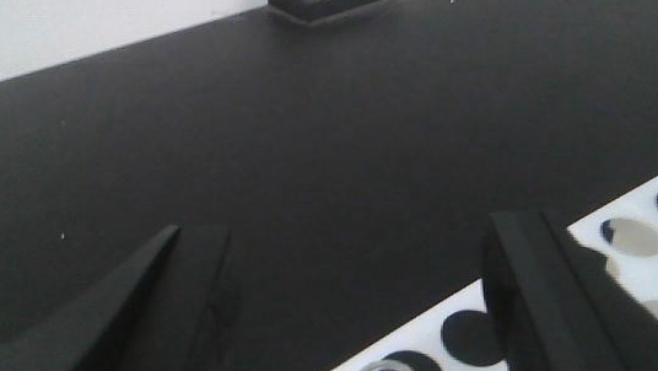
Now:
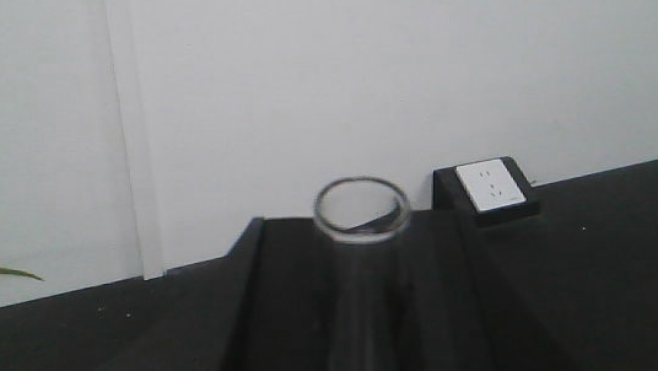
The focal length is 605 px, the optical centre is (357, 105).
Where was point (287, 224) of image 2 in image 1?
on the gripper
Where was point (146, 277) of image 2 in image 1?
out of view
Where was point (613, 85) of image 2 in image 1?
out of view
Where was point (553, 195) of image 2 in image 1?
out of view
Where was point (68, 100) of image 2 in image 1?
out of view
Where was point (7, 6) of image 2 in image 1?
out of view
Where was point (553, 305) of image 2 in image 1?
[430, 82]
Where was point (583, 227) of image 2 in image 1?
[453, 0]
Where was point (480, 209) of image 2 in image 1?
out of view
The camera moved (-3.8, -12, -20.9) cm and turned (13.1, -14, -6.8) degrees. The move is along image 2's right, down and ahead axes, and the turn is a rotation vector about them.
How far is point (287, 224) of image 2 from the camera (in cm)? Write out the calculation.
Match in image 1: it moves with the camera, so can't triangulate
Depth by eye ≈ 11.3 cm
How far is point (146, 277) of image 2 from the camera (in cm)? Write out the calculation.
Match in image 1: out of view, so can't triangulate
Depth by eye ≈ 79.7 cm
